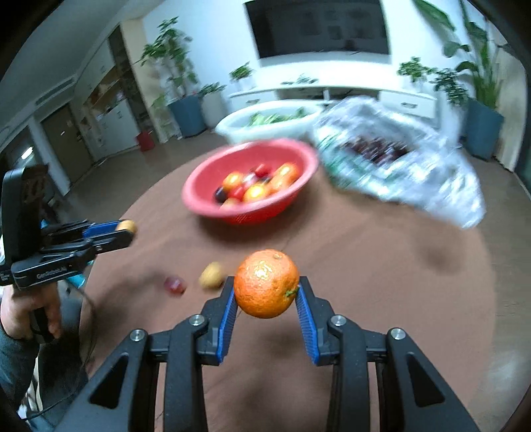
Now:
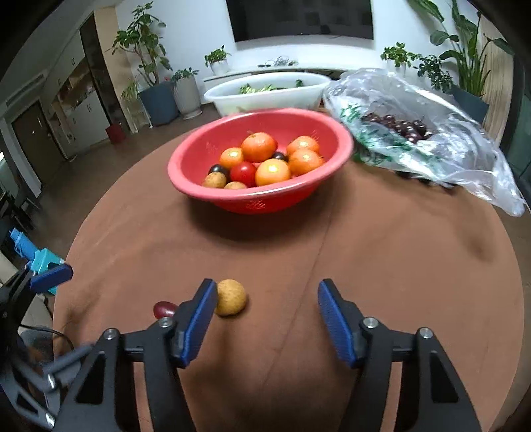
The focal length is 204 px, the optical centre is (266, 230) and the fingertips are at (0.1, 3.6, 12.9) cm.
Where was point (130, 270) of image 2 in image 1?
[151, 259]
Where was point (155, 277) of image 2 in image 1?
[169, 264]
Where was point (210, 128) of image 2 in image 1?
[218, 157]
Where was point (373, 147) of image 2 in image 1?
[340, 171]
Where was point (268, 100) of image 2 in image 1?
[268, 132]
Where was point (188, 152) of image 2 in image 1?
[200, 176]
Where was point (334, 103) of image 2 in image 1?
[314, 135]
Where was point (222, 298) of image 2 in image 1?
[205, 276]
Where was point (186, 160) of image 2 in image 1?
[198, 182]
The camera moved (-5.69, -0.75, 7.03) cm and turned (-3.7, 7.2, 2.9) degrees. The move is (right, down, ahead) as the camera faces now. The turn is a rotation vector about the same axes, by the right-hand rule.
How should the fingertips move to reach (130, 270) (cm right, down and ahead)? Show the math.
In image 1: (151, 259)
Lens distortion: too large to triangulate
Estimated depth ≈ 17.8 cm
Right of the camera ≈ -14.5 cm
Down from the camera ≈ 4.3 cm
Offset = (right, down, depth) - fingertips = (-14.5, 4.3, 17.8) - (0.1, 3.6, 12.9) = (-14.6, 0.7, 4.9) cm
Would the fingertips close on that exact spot? no
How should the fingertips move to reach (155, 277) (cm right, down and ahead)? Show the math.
In image 1: (169, 264)
Lens distortion: too large to triangulate
Estimated depth ≈ 17.0 cm
Right of the camera ≈ -10.6 cm
Down from the camera ≈ 4.5 cm
Offset = (right, down, depth) - fingertips = (-10.6, 4.5, 17.0) - (0.1, 3.6, 12.9) = (-10.7, 0.9, 4.1) cm
Would the fingertips close on that exact spot? no
